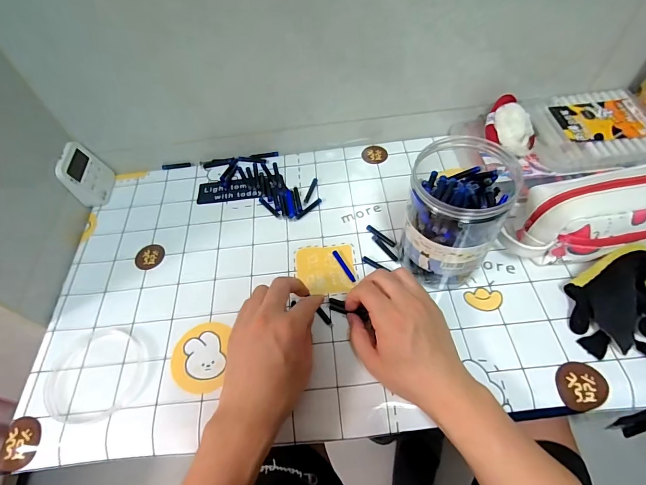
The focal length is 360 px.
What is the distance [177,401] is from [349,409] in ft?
0.597

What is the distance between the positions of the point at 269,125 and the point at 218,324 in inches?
12.55

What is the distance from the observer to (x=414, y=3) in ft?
1.424

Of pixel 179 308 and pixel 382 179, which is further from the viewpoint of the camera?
pixel 382 179

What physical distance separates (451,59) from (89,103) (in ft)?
1.700

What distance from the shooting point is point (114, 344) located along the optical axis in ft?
1.382

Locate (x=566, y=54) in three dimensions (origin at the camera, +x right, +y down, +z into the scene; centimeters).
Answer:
(33.9, -26.3, 50.0)

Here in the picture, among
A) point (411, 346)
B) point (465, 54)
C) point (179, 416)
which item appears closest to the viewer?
point (411, 346)

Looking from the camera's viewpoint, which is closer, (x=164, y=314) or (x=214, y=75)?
(x=164, y=314)

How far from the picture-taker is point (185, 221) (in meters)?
0.530

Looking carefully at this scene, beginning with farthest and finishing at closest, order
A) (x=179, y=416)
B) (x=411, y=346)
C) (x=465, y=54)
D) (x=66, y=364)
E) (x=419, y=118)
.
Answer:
1. (x=419, y=118)
2. (x=465, y=54)
3. (x=66, y=364)
4. (x=179, y=416)
5. (x=411, y=346)

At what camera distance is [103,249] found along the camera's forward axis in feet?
1.674

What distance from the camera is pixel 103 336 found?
1.416 feet

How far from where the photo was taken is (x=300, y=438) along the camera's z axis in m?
0.360

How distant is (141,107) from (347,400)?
1.661ft

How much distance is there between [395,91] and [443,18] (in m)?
0.106

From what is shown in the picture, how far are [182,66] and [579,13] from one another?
0.536 meters

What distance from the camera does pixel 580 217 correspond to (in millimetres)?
371

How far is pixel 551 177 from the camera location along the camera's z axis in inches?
19.28

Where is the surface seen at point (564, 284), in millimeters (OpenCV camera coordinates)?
(281, 50, 418)

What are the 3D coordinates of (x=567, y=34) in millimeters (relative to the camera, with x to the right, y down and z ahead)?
(327, -278, 479)

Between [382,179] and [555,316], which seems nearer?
[555,316]

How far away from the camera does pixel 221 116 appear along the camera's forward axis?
564 mm
